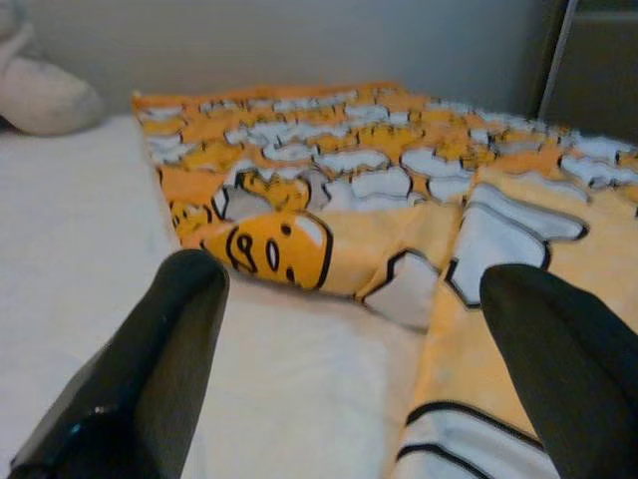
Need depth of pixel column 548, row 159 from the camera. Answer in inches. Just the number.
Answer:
25.0
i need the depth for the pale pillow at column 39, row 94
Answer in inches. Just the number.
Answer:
31.9
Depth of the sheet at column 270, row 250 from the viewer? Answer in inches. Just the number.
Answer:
14.2
